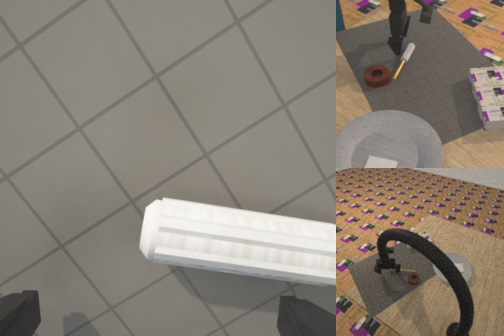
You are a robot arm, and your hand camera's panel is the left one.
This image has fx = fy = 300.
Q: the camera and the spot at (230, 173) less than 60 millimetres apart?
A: no
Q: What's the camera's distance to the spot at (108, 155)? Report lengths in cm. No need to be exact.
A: Depth: 10 centimetres.
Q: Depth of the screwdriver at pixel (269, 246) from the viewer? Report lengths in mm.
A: It's 90 millimetres away.
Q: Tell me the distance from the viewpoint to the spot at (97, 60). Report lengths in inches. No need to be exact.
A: 4 inches or so.
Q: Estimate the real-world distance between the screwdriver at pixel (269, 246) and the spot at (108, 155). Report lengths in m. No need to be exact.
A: I'd say 0.06 metres.
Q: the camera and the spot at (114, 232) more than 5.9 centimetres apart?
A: yes
